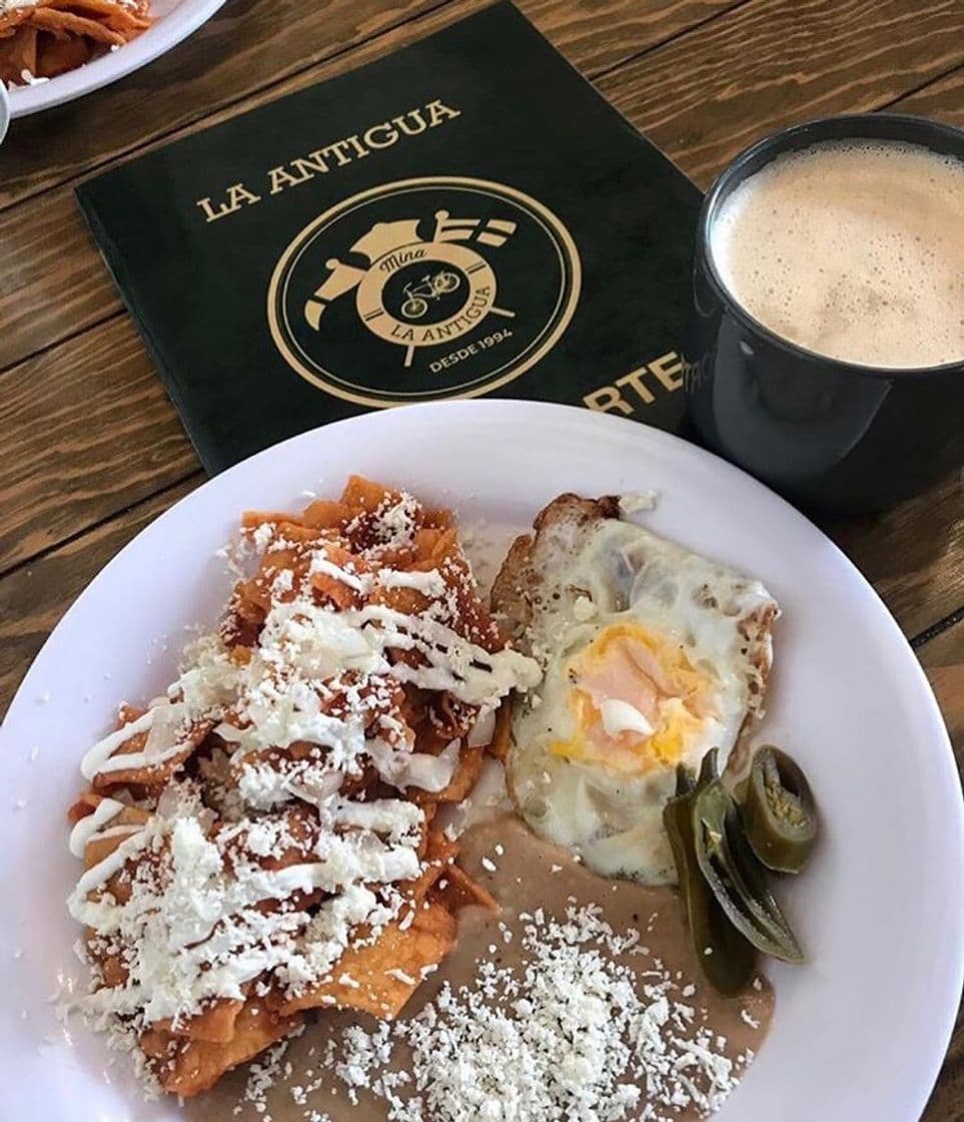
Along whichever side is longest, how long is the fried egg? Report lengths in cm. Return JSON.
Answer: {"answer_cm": 10.0}
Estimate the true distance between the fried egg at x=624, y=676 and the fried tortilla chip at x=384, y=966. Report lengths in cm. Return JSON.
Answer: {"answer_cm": 10.1}
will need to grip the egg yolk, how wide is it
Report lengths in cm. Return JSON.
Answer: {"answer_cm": 4.0}
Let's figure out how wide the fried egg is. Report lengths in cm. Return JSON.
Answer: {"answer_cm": 6.8}
